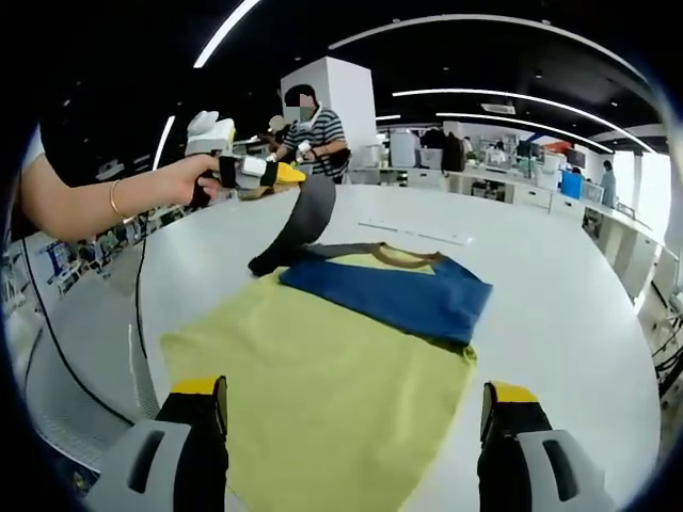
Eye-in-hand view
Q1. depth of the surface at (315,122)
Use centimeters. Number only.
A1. 144.3

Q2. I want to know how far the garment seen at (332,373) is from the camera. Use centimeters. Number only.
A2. 20.7

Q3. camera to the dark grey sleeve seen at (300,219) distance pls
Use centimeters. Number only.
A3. 35.4

